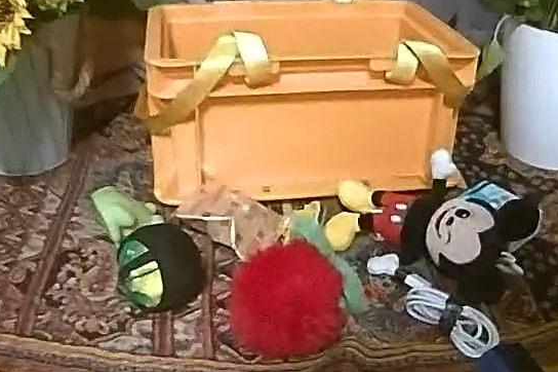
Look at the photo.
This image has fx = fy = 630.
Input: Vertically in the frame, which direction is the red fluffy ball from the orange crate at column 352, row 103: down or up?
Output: Down
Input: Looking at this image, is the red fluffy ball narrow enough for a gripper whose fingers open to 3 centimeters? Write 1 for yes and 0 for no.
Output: 0
